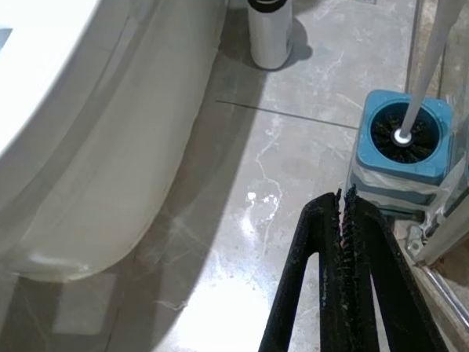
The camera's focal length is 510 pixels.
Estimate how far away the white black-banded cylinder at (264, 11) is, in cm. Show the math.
Real size ≈ 5.9 cm
Edges: (248, 11), (292, 11)
Size in pixels = 292 − 248 = 44 px
Depth = focal length × real size ÷ size in pixels = 510 × 5.9 ÷ 44 = 68.4 cm
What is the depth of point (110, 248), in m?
0.656
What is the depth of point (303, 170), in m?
0.742
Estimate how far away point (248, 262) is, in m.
0.701
